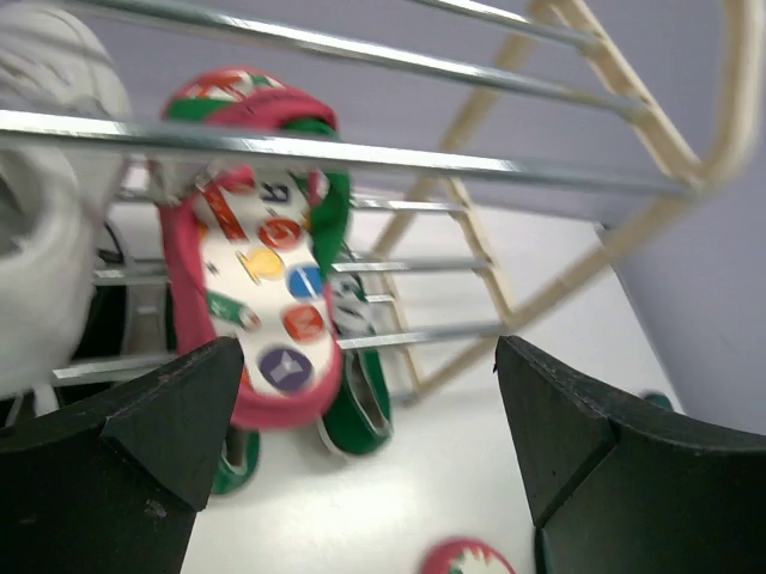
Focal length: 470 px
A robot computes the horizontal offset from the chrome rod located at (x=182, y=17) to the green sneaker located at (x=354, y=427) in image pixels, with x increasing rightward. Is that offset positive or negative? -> Positive
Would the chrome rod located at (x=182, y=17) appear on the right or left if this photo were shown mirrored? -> Right
